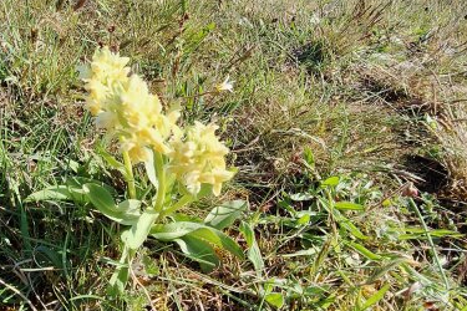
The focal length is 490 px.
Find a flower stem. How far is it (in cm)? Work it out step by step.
Position in the image: (161, 182)
Endpoints: (158, 153), (160, 212)
Size in pixels = √((160 − 158)² + (212 − 153)²) = 59 px
Real size ≈ 4.0 cm
Depth = focal length × real size ÷ size in pixels = 490 × 4.0 ÷ 59 = 33.2 cm
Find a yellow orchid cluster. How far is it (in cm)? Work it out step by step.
Position in the image: (152, 126)
Endpoints: (84, 67), (222, 184)
Size in pixels = √((222 − 84)² + (184 − 67)²) = 181 px
Real size ≈ 10.9 cm
Depth = focal length × real size ÷ size in pixels = 490 × 10.9 ÷ 181 = 29.5 cm
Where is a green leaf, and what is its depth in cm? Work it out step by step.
Position in the image: (61, 193)
Endpoints: (26, 198), (85, 192)
Size in pixels = √((85 − 26)² + (198 − 192)²) = 59 px
Real size ≈ 4.2 cm
Depth = focal length × real size ÷ size in pixels = 490 × 4.2 ÷ 59 = 34.9 cm
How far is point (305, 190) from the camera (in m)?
0.447
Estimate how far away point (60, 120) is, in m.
0.468
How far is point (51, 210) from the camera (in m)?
0.370
